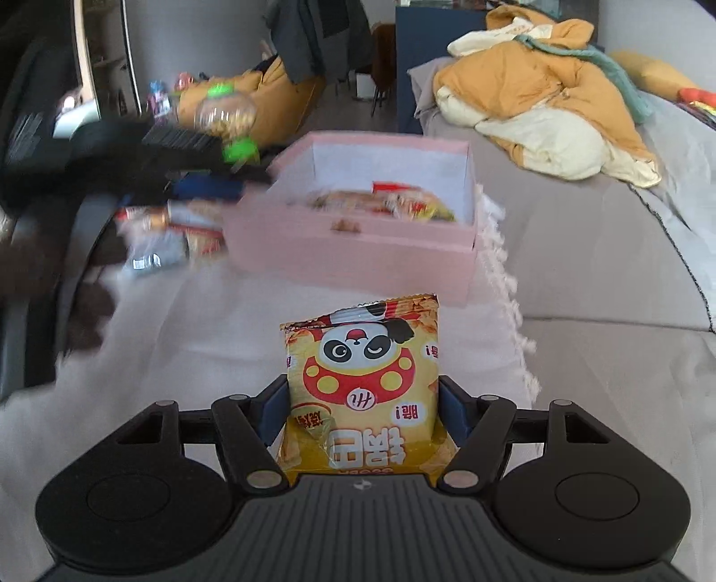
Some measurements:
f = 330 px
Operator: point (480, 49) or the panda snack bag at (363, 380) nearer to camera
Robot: The panda snack bag at (363, 380).
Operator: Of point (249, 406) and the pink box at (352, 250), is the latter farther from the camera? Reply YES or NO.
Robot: YES
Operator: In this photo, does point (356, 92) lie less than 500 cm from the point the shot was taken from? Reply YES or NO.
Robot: YES
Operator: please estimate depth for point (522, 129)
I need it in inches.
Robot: The camera is 25.4 in from point (522, 129).
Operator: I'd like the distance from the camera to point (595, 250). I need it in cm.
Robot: It's 43.5 cm away.
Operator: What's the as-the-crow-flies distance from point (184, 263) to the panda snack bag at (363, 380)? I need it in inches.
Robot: Estimated: 10.5 in.
